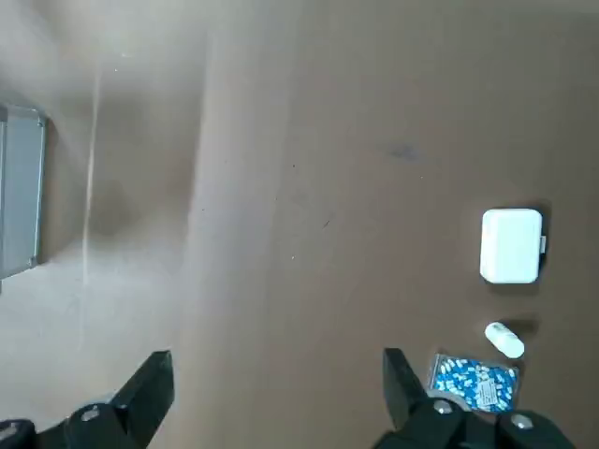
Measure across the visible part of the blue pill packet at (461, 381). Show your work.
True span ≈ 13.9 cm
Opposite edges: (431, 376), (516, 392)
Span in the image = √((516 - 431)² + (392 - 376)²) = 86 px
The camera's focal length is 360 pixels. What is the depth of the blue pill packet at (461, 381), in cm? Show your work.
Depth = focal length × true span / span in the image = 360 × 13.9 / 86 = 58.2 cm
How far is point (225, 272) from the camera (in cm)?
57.5
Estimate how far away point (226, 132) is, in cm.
54.1
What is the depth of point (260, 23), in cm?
51.6
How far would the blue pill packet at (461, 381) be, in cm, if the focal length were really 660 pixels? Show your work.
Depth = focal length × true span / span in the image = 660 × 13.9 / 86 = 106.7 cm
